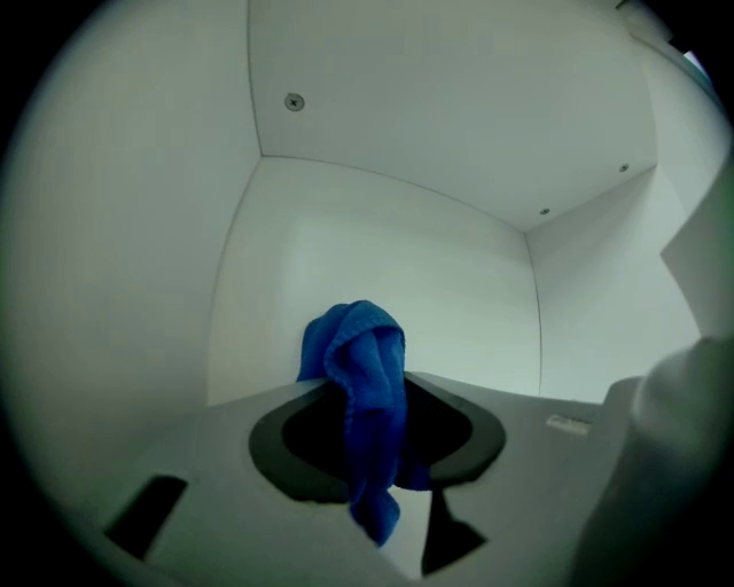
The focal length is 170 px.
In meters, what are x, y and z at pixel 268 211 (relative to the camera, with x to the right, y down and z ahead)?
(-0.082, -0.066, 0.122)

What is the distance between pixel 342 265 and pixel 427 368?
11.2 cm

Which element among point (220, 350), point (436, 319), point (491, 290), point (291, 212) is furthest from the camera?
point (491, 290)

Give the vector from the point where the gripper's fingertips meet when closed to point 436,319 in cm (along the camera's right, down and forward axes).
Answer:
(5.2, -2.9, 3.8)

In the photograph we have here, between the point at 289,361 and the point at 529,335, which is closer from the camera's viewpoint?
the point at 289,361

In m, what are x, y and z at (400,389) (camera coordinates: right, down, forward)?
(0.017, 0.053, 0.087)

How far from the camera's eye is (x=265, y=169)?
12.2 cm

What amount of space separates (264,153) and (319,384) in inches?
7.60

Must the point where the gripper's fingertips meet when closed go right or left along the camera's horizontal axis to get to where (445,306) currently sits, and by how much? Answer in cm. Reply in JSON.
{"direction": "right", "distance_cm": 6.3}

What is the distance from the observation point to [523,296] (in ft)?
0.64

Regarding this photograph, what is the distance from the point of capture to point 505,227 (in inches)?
8.27

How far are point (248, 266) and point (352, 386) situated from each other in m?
0.11

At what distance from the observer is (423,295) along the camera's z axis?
0.15 meters

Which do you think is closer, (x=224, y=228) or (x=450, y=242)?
(x=224, y=228)

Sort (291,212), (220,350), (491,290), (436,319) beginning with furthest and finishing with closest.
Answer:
1. (491,290)
2. (436,319)
3. (291,212)
4. (220,350)

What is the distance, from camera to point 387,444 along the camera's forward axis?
76 mm

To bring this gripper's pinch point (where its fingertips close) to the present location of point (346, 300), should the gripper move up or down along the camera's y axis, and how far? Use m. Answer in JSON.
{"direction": "up", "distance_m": 0.047}

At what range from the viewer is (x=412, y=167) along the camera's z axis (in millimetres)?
147

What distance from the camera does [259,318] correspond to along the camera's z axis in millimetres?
109

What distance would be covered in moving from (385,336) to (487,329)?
0.14 m

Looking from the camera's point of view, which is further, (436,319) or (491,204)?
(491,204)

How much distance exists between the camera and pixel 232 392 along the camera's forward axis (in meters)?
0.09

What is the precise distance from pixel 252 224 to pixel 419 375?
0.16 meters

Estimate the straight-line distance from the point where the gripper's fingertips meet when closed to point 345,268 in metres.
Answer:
0.08

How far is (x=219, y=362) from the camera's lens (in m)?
0.10

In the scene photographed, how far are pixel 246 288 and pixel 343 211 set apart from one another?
9.9 centimetres

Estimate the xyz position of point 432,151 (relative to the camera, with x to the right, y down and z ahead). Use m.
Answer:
(0.057, -0.127, 0.126)
